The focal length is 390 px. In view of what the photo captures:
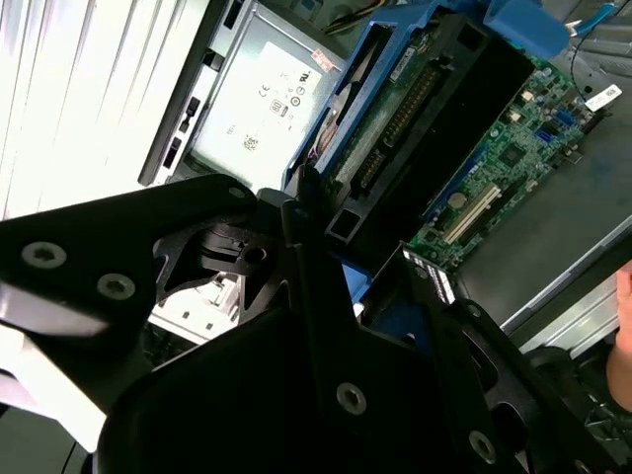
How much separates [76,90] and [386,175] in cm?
45.9

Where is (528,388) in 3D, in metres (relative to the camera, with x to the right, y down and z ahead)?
(0.055, 0.039, 0.099)

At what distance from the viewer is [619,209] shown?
1.034ft

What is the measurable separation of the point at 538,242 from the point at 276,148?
27.9cm

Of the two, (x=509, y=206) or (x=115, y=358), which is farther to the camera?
(x=509, y=206)

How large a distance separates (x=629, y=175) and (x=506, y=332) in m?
0.171

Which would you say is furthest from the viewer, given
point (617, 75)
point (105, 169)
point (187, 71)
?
point (105, 169)

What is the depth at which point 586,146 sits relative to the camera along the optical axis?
1.318ft

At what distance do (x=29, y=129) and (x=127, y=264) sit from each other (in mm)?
515

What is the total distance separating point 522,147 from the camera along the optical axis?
41.8 centimetres

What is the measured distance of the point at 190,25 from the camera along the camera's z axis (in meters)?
0.246

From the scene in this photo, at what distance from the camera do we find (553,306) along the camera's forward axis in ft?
1.080

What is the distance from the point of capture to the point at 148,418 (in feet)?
0.182

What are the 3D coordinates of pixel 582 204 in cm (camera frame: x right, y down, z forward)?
(25.1, -2.8, 36.2)

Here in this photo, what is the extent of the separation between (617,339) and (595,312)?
0.062 meters

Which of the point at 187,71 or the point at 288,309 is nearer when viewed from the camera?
the point at 288,309

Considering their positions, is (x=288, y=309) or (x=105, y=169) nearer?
(x=288, y=309)

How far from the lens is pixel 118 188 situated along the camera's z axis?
0.496 metres

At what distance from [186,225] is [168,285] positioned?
0.057 ft

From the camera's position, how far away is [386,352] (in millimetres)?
82

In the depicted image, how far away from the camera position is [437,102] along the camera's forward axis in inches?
4.05

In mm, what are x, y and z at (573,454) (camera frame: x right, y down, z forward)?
(56, 48, 84)

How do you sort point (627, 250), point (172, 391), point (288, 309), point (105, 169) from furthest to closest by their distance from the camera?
point (105, 169), point (627, 250), point (288, 309), point (172, 391)
